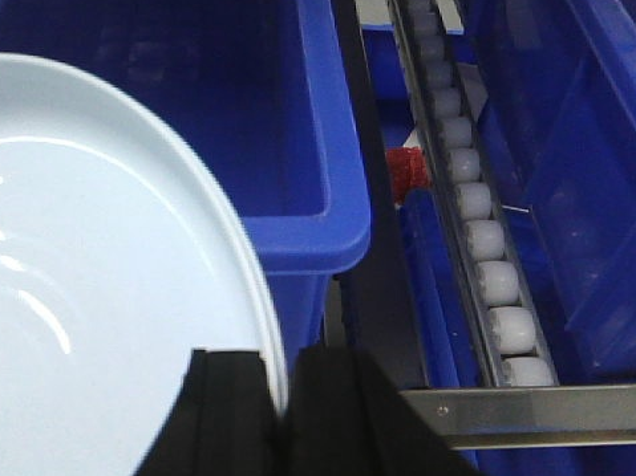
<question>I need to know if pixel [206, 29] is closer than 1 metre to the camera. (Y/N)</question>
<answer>Y</answer>
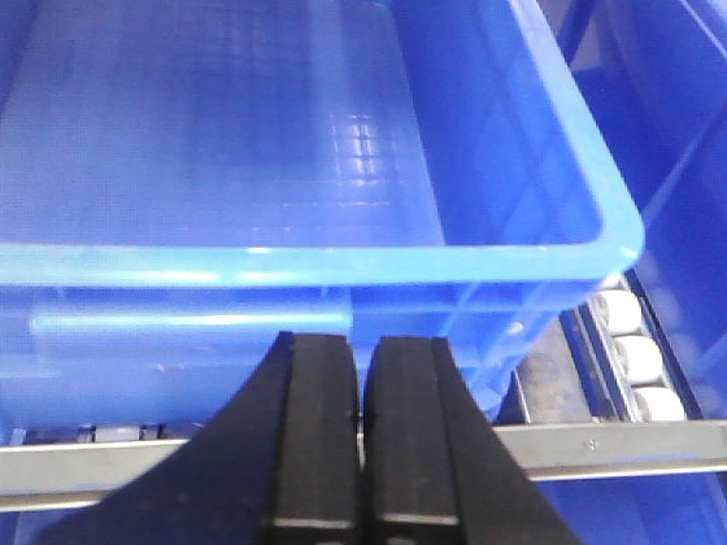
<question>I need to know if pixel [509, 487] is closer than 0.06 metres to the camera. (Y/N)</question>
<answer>N</answer>
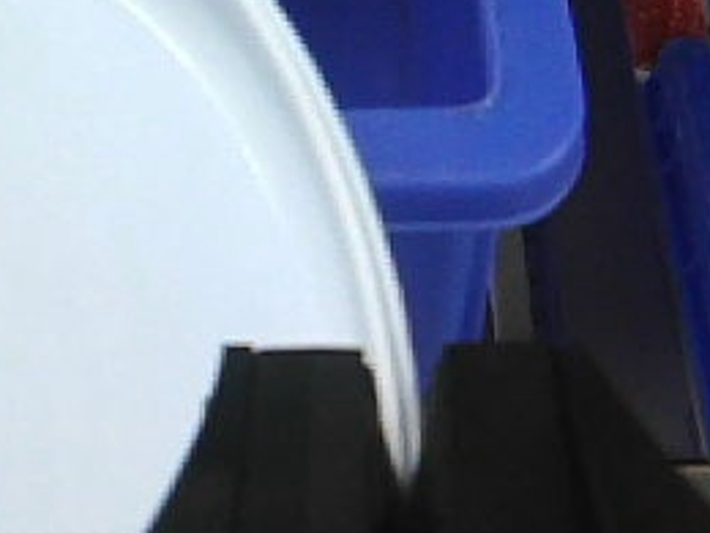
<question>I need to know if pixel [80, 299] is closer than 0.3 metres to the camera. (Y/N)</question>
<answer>Y</answer>
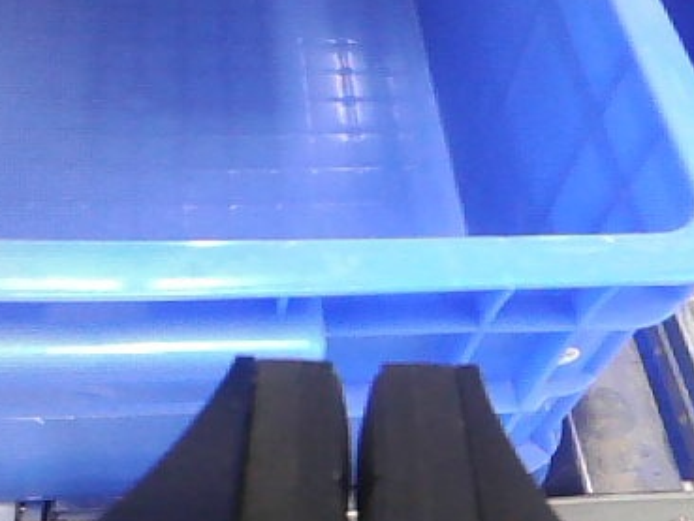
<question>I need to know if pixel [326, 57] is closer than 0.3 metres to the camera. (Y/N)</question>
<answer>N</answer>
